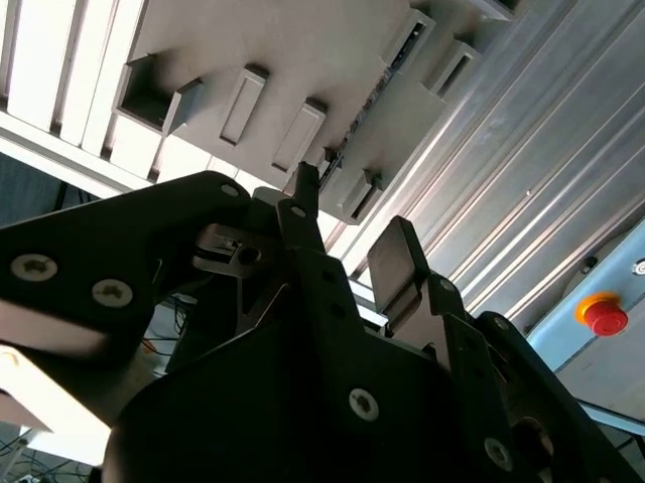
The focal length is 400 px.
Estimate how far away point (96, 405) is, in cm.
6.2
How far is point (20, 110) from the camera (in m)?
0.305
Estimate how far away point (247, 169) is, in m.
0.318
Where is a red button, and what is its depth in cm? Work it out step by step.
Position in the image: (605, 313)
Opposite edges: (591, 295), (610, 336)
Size in the image = √((610 − 591)² + (336 − 295)²) = 45 px
Real size ≈ 3.6 cm
Depth = focal length × real size ÷ size in the image = 400 × 3.6 ÷ 45 = 32.0 cm
